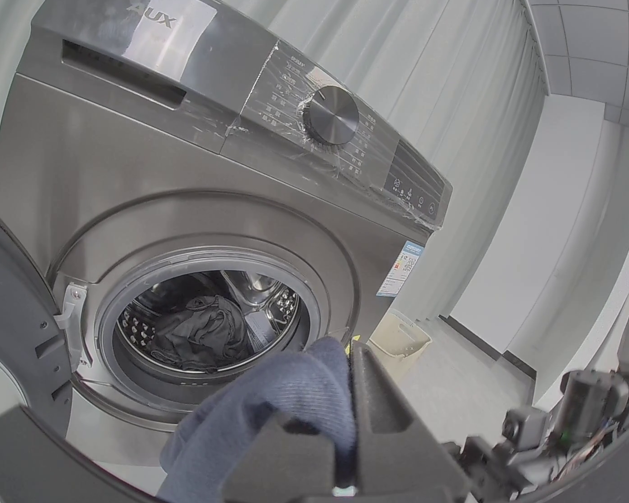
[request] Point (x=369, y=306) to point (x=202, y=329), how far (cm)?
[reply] 36.9
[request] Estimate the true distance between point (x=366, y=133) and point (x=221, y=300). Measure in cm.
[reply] 45.4
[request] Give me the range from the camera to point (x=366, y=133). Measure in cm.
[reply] 24.2
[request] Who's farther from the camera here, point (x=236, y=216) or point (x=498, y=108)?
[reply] point (x=498, y=108)
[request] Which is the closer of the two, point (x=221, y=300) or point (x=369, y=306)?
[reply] point (x=369, y=306)
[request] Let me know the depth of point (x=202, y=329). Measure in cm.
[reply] 50.1
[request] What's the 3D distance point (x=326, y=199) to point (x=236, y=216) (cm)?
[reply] 9.9
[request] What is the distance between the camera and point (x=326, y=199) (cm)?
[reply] 25.9
